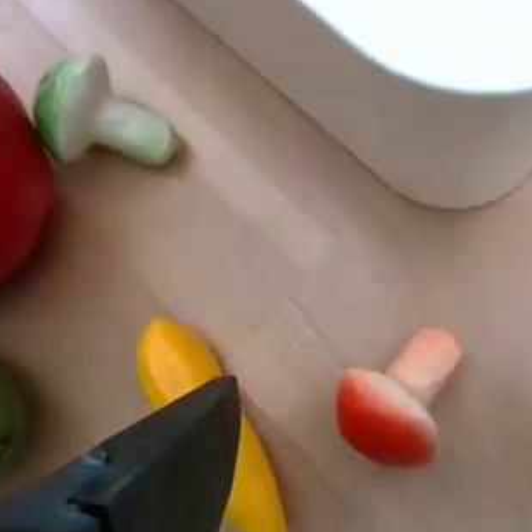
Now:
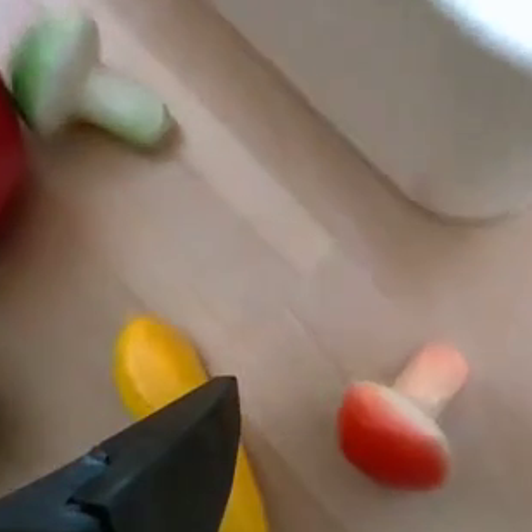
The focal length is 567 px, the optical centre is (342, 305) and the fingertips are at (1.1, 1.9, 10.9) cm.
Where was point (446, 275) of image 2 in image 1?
[438, 263]
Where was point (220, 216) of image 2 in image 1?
[227, 223]
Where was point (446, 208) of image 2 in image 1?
[435, 201]
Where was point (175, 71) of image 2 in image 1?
[180, 91]
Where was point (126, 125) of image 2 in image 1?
[138, 148]
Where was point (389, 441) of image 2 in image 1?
[380, 424]
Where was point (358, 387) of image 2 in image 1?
[352, 375]
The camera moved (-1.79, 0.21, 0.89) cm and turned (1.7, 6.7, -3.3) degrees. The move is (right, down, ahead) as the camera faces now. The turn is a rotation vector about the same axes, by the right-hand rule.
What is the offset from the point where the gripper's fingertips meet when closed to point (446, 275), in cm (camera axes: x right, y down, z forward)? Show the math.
Same point in image 1: (438, 263)
Lens distortion: small
Without the rotation = (438, 263) rotated by (-1.7, -6.7, 3.3) degrees = (372, 284)
Parallax in x = 372 - 446 = -74 px
Pixels from centre = 372 - 342 = 30 px
Depth = (focal length * move right - pixels from centre * move ahead) / parallax = (567 * (-1.79) - 30 * 0.89) / (-74) = (-1014.93 - 26.7) / (-74) = -1041.63 / (-74) = 14.1 cm
Right of the camera = (x - centre x) * depth / focal length = (446 - 342) * 14.1 / 567 = 2.6 cm
Down from the camera = (y - centre y) * depth / focal length = (275 - 305) * 14.1 / 567 = -0.7 cm
From the fingertips = (right, down, depth) - fingertips = (2.6, -0.7, 14.1) - (1.1, 1.9, 10.9) = (1.5, -2.6, 3.2) cm
Is that point where the fingertips would close? no
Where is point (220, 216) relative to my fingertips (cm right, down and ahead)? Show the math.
Same point in image 1: (227, 223)
Lens distortion: small
Without the rotation = (227, 223) rotated by (-1.7, -6.7, 3.3) degrees = (161, 229)
Parallax in x = 161 - 220 = -59 px
Pixels from centre = 161 - 342 = -181 px
Depth = (focal length * move right - pixels from centre * move ahead) / parallax = (567 * (-1.79) - (-181) * 0.89) / (-59) = (-1014.93 - (-161.09)) / (-59) = -853.84 / (-59) = 14.5 cm
Right of the camera = (x - centre x) * depth / focal length = (220 - 342) * 14.5 / 567 = -3.1 cm
Down from the camera = (y - centre y) * depth / focal length = (216 - 305) * 14.5 / 567 = -2.3 cm
From the fingertips = (right, down, depth) - fingertips = (-3.1, -2.3, 14.5) - (1.1, 1.9, 10.9) = (-4.2, -4.2, 3.6) cm
Is that point where the fingertips would close? no
